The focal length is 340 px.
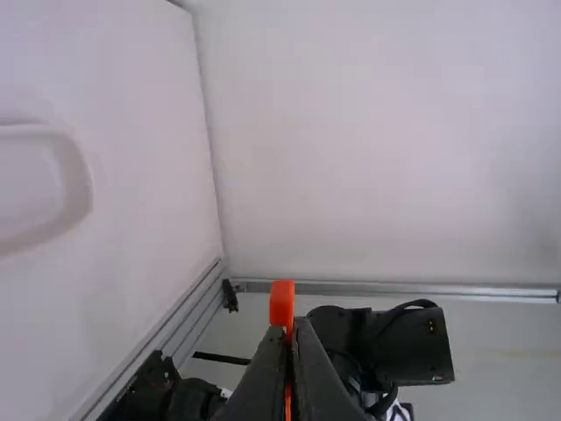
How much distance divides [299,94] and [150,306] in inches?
24.68

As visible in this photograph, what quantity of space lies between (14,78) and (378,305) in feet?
3.140

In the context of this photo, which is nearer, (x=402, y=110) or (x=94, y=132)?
(x=94, y=132)

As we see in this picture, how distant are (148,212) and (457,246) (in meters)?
0.800

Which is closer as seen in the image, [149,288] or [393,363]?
[393,363]

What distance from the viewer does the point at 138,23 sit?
0.673 meters

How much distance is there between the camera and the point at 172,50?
2.626 feet

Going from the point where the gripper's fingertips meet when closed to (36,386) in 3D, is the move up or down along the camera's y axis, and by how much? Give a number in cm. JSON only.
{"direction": "down", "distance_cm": 19.5}

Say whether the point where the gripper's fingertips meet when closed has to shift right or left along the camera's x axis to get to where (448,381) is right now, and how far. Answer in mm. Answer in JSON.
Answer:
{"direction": "right", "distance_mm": 118}

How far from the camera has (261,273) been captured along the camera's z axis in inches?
42.57

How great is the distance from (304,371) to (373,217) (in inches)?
36.54

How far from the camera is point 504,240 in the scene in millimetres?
917

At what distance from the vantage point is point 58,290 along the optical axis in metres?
0.485

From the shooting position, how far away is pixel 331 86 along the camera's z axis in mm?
878

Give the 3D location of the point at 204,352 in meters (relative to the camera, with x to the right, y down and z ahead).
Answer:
(-0.270, 0.447, 1.101)

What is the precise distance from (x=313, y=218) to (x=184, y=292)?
405 millimetres

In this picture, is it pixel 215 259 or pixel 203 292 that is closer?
pixel 203 292

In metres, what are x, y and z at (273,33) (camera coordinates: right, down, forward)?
(-0.039, -0.458, 0.867)

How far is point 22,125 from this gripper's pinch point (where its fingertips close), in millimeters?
463

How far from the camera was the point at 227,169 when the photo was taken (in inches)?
39.55

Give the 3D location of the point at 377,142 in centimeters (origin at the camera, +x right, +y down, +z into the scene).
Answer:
(23.5, -18.7, 89.9)

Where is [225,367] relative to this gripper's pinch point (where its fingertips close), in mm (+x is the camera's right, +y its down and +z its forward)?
(-184, 416, 906)

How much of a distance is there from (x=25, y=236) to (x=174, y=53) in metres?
0.568

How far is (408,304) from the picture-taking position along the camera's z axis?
0.921 feet

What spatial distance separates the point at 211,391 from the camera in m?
0.528

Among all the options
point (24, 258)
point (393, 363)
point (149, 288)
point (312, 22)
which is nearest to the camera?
point (393, 363)

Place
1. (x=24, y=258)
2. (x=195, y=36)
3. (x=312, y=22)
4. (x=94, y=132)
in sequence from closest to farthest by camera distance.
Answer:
(x=24, y=258), (x=94, y=132), (x=312, y=22), (x=195, y=36)
